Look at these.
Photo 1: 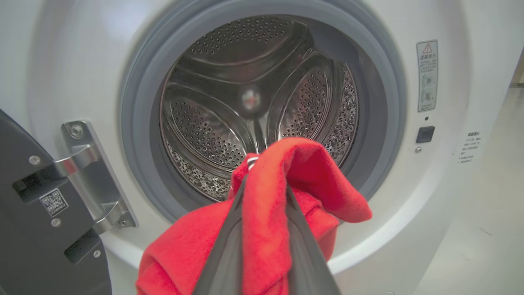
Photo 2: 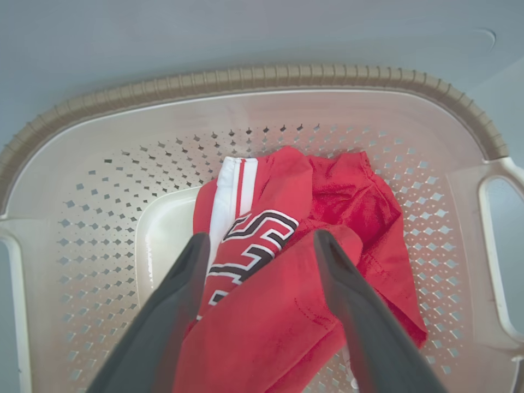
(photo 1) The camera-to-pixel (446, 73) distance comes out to 20.9 centimetres.
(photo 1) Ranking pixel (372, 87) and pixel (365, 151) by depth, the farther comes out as pixel (365, 151).
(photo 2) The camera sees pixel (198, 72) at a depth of 13.0 centimetres.
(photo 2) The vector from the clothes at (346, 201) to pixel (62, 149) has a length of 17.5 centimetres.
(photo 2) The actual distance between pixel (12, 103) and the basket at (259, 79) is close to 12.0 centimetres.
